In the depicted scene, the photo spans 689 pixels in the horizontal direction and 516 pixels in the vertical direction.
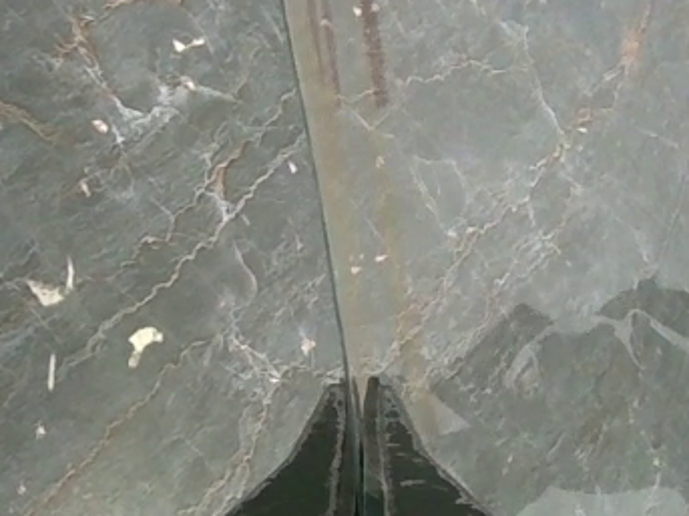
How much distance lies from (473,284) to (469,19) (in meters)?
0.088

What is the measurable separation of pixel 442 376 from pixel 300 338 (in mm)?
52

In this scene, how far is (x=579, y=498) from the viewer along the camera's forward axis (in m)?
0.288

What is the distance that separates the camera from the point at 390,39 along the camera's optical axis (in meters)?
0.267

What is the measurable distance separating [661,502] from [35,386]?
0.229 metres

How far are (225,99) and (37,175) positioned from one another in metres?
0.055

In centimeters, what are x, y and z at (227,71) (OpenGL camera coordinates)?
(-3.0, 4.9, -23.2)

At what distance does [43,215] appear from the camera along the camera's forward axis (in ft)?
0.650

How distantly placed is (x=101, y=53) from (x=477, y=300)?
0.434 ft

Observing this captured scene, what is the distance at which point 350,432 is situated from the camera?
119 mm

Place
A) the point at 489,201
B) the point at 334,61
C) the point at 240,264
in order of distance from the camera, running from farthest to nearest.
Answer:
the point at 489,201
the point at 334,61
the point at 240,264

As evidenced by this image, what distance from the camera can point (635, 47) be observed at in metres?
0.343

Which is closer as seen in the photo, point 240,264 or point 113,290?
point 113,290

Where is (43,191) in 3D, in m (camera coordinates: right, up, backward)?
(-0.068, 0.015, -0.199)

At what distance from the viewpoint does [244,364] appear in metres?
0.222

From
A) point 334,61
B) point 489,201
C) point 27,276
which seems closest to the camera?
point 27,276

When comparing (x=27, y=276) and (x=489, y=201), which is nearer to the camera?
(x=27, y=276)

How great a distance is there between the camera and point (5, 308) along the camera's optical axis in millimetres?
191

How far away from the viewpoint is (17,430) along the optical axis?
7.40 inches

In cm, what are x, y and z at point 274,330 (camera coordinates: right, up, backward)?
(-1.8, -1.9, -22.9)

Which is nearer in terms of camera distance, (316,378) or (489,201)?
(316,378)

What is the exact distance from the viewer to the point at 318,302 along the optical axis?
23.8cm

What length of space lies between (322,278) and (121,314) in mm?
58
